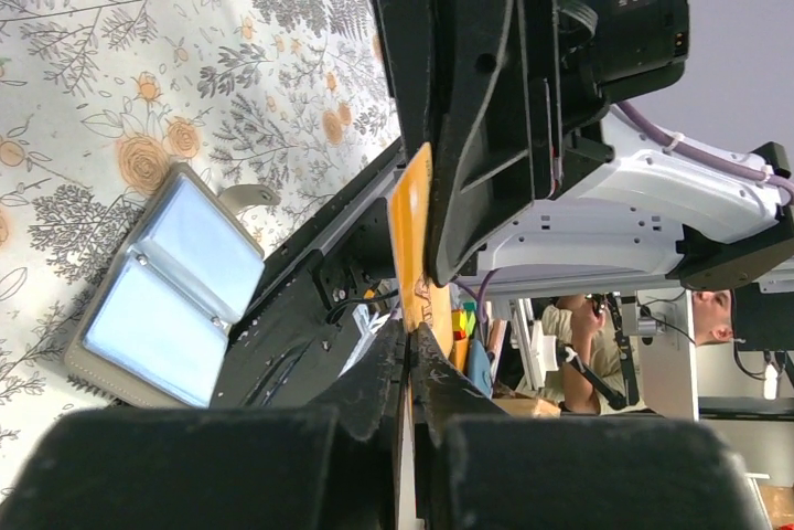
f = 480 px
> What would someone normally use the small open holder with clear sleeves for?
Storing cards.
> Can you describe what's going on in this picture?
Black robot grippers hold an orange card near an open holder with clear sleeves on a floral tablecloth, with a person and some equipment in the background.
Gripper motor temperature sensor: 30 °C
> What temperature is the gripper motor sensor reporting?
30 °C
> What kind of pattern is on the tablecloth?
It has a floral pattern of orange-toned flowers and grey leafy sprigs on a pale background.
